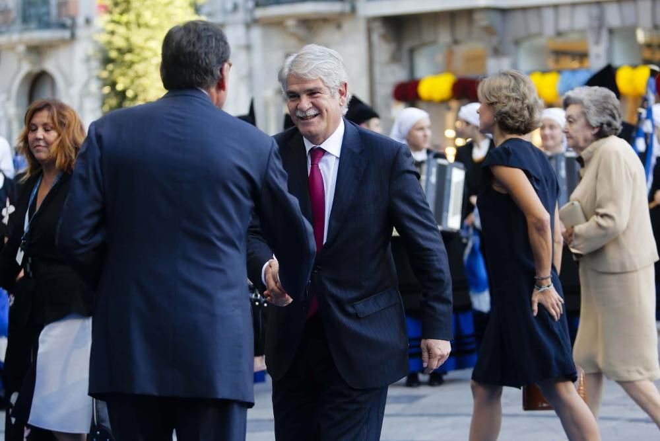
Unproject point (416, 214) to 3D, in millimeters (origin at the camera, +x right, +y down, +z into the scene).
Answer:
(299, -21, 8141)

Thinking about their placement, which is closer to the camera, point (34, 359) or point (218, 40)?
point (218, 40)

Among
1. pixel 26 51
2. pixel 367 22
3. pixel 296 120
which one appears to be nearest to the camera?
pixel 296 120

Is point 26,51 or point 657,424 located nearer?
point 657,424

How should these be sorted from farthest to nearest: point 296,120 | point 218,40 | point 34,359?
point 34,359
point 296,120
point 218,40

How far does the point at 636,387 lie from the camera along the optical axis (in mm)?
11240

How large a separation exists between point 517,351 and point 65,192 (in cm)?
208

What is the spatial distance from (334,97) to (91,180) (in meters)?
1.64

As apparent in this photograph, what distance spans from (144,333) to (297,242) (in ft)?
2.33

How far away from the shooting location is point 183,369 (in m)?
6.70

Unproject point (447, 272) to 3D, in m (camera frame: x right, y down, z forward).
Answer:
(0.41, 0.18, 8.21)

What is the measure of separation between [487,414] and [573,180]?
734 cm

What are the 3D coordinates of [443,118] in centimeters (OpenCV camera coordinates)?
(236, -211, 4861)

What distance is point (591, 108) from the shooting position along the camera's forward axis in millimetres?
11630

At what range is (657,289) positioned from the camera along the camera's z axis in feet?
62.1

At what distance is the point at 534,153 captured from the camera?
1016 centimetres

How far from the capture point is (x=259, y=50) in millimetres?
53764

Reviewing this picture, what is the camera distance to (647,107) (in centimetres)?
1731

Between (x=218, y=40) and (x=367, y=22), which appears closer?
(x=218, y=40)

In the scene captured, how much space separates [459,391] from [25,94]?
49225 mm

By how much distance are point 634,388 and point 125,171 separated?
505 centimetres

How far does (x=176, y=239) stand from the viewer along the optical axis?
668cm

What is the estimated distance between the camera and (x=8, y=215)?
1214 cm
